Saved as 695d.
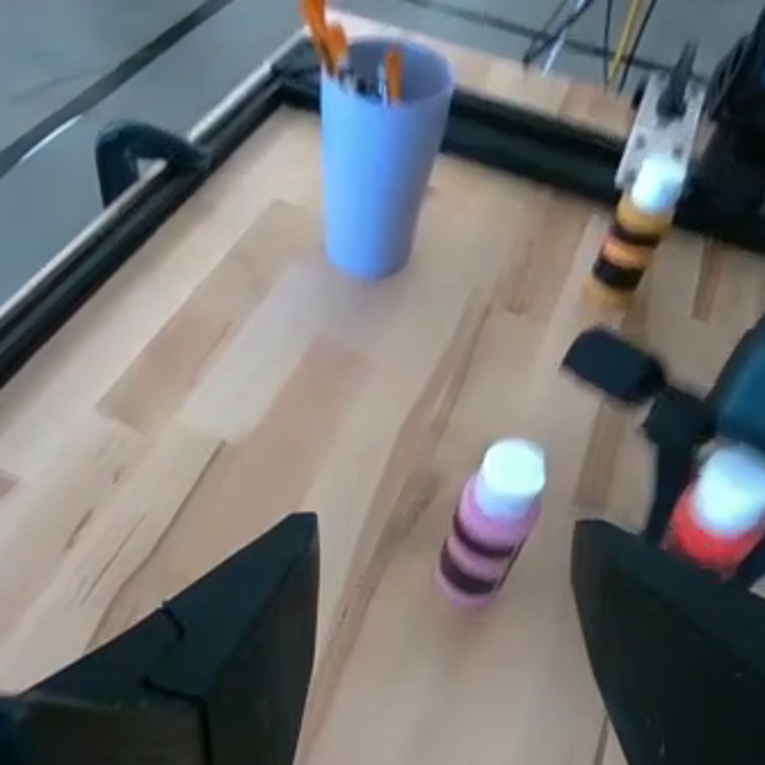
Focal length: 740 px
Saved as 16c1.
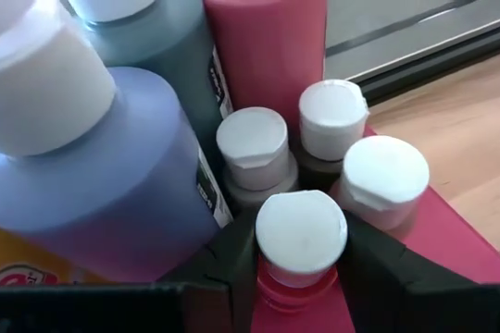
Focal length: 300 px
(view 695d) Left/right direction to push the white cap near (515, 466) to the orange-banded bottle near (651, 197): right.
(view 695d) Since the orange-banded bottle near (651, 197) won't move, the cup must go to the right in the image to meet it.
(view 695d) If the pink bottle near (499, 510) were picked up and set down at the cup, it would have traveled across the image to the left.
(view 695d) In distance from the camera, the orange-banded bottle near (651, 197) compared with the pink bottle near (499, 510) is farther.
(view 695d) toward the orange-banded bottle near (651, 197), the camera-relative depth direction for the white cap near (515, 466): farther
